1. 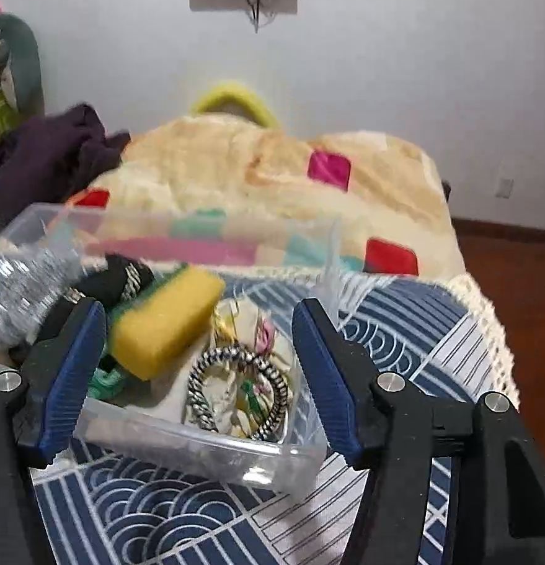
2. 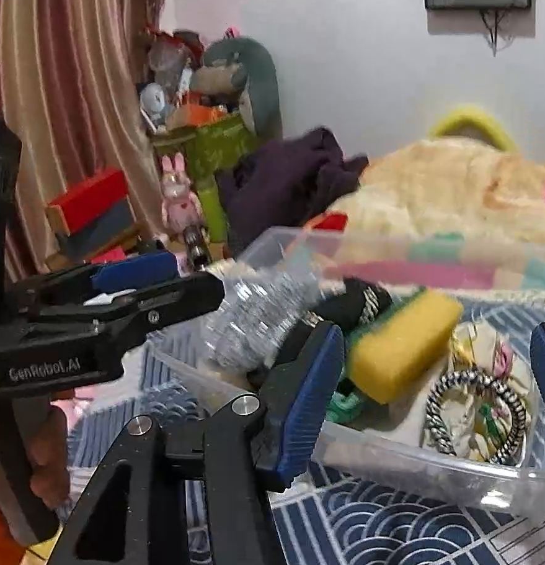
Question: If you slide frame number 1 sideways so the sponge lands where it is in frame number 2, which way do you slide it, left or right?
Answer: right

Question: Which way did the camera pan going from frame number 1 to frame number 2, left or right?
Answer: left

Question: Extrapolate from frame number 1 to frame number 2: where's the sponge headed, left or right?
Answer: right

